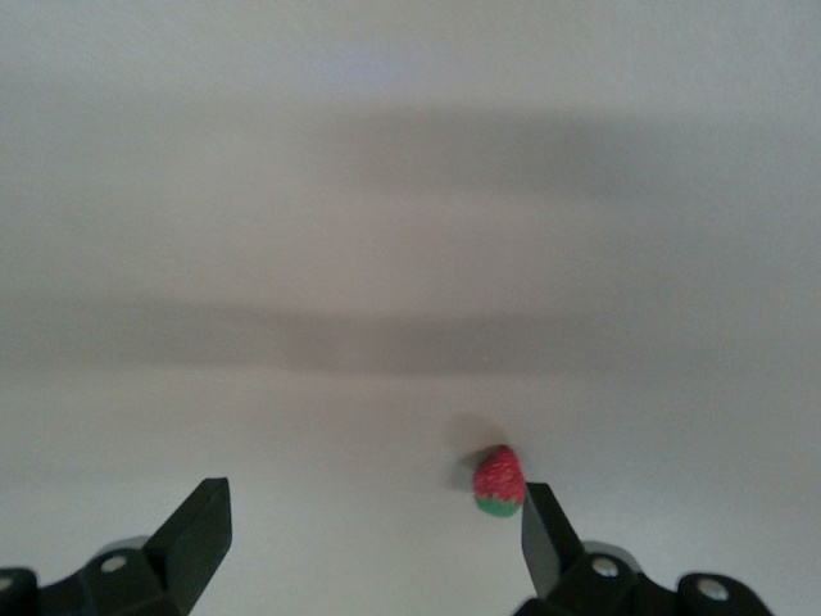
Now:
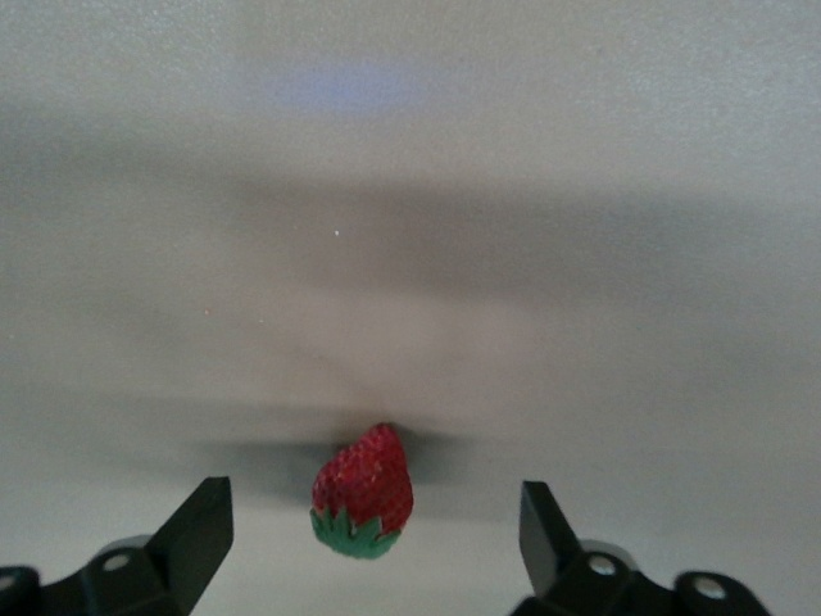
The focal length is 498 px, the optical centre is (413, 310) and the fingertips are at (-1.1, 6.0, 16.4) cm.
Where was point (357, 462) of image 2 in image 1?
[499, 471]
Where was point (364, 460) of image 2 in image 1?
[503, 470]
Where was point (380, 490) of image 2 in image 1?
[513, 485]
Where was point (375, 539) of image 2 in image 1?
[511, 507]
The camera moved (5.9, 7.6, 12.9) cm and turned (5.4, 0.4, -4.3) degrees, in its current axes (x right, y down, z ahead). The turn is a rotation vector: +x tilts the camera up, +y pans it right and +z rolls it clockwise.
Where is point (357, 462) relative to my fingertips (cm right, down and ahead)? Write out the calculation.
In image 1: (499, 471)
Lens distortion: small
Without the rotation = (499, 471) rotated by (-5.4, -0.4, 4.3) degrees = (484, 531)
Shift in x = 484 - 357 = 127 px
Pixels from centre = 484 - 413 = 71 px
Depth = (focal length × move right - pixels from centre × move ahead) / shift = (498 × 5.9 - 71 × 12.9) / 127 = (2938.2 - 915.9) / 127 = 2022.3 / 127 = 15.9 cm
Right of the camera = (x - centre x) × depth / focal length = (357 - 413) × 15.9 / 498 = -1.8 cm
Down from the camera = (y - centre y) × depth / focal length = (462 - 310) × 15.9 / 498 = 4.9 cm
Offset = (right, down, depth) - fingertips = (-1.8, 4.9, 15.9) - (-1.1, 6.0, 16.4) = (-0.7, -1.1, -0.5) cm
Would closing now pinch that exact spot? maybe
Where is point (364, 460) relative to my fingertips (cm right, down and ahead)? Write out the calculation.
In image 1: (503, 470)
Lens distortion: small
Without the rotation = (503, 470) rotated by (-5.4, -0.4, 4.3) degrees = (488, 530)
Shift in x = 488 - 364 = 124 px
Pixels from centre = 488 - 413 = 75 px
Depth = (focal length × move right - pixels from centre × move ahead) / shift = (498 × 5.9 - 75 × 12.9) / 124 = (2938.2 - 967.5) / 124 = 1970.7 / 124 = 15.9 cm
Right of the camera = (x - centre x) × depth / focal length = (364 - 413) × 15.9 / 498 = -1.6 cm
Down from the camera = (y - centre y) × depth / focal length = (460 - 310) × 15.9 / 498 = 4.8 cm
Offset = (right, down, depth) - fingertips = (-1.6, 4.8, 15.9) - (-1.1, 6.0, 16.4) = (-0.5, -1.2, -0.5) cm
Would closing now pinch that exact spot? maybe
